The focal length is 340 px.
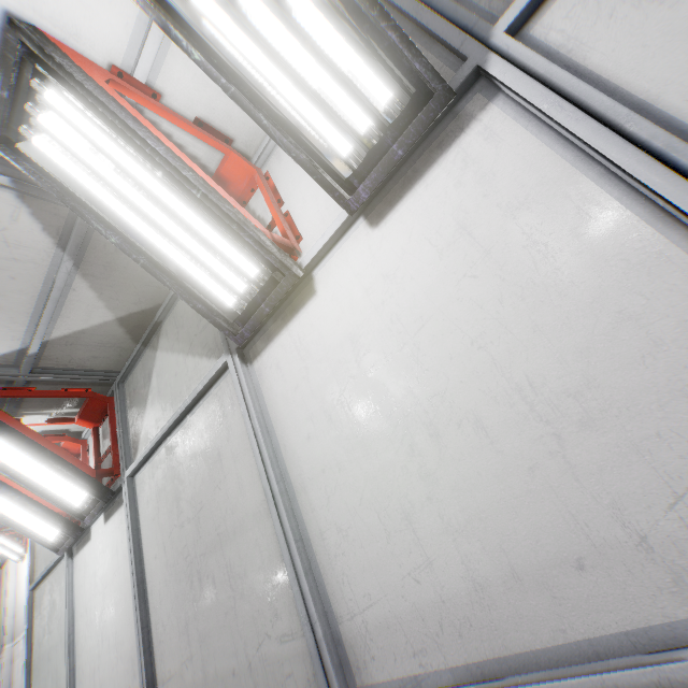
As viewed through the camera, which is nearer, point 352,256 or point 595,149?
point 595,149

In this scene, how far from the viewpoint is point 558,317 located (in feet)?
3.62

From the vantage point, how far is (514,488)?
113cm

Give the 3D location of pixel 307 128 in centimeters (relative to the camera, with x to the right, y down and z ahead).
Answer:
(-16, -94, 150)

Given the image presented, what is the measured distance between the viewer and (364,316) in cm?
163

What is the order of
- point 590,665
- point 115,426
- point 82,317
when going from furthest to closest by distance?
point 115,426 → point 82,317 → point 590,665

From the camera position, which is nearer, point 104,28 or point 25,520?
point 104,28

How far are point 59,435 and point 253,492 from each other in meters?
3.54

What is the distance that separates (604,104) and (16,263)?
3.34 m

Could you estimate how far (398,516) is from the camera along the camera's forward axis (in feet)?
4.55

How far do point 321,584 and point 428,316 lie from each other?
1.32 m

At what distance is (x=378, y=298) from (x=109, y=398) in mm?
3576

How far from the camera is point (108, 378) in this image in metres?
3.63

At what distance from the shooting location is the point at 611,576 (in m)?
0.95

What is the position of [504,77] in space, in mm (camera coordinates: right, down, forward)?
(589, -976, 1262)

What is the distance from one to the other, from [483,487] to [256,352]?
1.49 m

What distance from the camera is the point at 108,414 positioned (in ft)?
12.7

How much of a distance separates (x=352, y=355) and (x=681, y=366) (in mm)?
1128

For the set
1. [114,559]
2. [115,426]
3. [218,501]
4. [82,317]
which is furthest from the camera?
[115,426]

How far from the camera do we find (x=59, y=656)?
3949mm

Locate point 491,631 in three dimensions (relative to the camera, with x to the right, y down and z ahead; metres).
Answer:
(0.48, 0.94, 1.12)

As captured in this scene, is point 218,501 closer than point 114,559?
Yes

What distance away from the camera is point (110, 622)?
10.3ft
